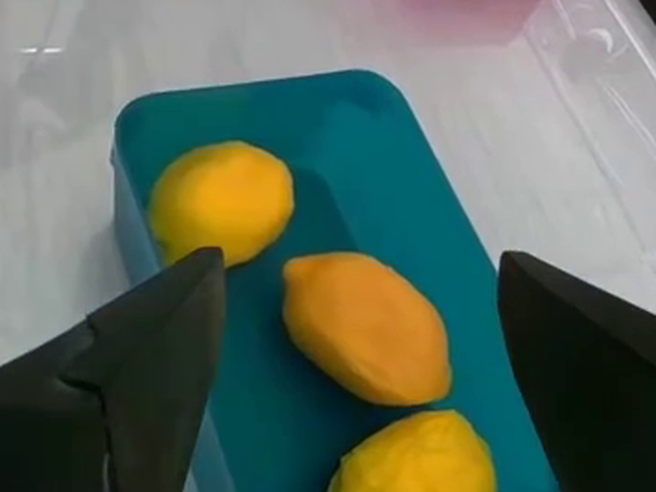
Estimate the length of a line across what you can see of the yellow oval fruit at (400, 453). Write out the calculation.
Real size ≈ 5.2 cm
Opposite edges: (351, 453), (489, 453)
Apparent size = 489 - 351 = 138 px
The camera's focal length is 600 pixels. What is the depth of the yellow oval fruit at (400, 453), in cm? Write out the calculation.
Depth = focal length × real size / apparent size = 600 × 5.2 / 138 = 22.6 cm
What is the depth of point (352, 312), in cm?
22.3
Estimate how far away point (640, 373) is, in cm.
6.9
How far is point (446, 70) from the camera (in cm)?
39.3
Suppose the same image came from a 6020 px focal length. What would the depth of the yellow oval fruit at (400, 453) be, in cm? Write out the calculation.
Depth = focal length × real size / apparent size = 6020 × 5.2 / 138 = 226.8 cm
